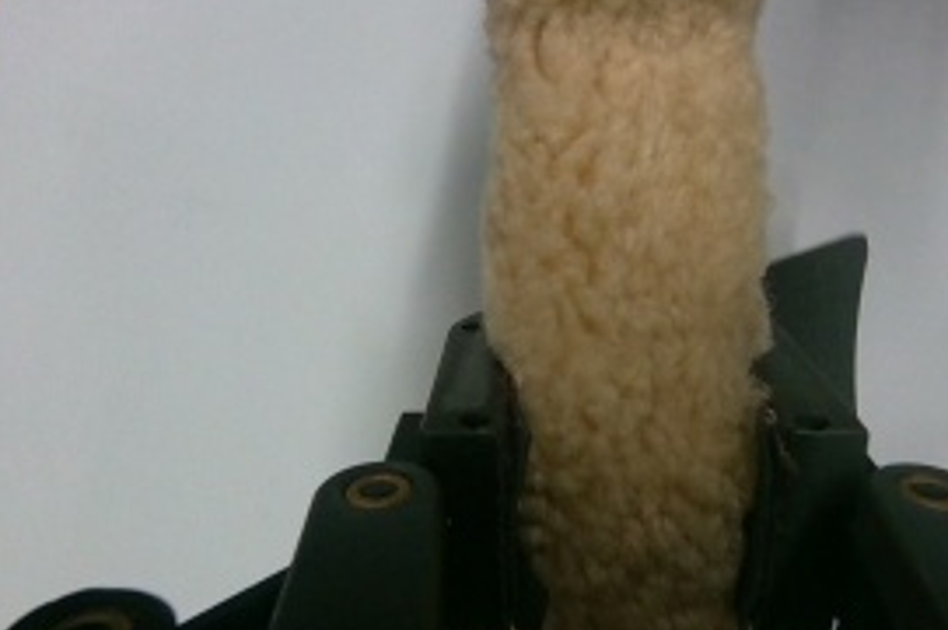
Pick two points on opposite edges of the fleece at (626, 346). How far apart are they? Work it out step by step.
Physical span ≈ 3.0 cm
Endpoints: (494, 346), (764, 346)
Span in the image = 764 - 494 = 270 px
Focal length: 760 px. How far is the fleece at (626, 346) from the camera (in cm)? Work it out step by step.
Distance from the camera = focal length · physical span / span in the image = 760 · 3.0 / 270 = 8.4 cm
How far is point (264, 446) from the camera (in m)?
0.253
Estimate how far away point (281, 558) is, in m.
0.244
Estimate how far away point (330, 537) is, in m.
0.066
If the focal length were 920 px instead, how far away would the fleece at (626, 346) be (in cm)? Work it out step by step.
Distance from the camera = focal length · physical span / span in the image = 920 · 3.0 / 270 = 10.2 cm
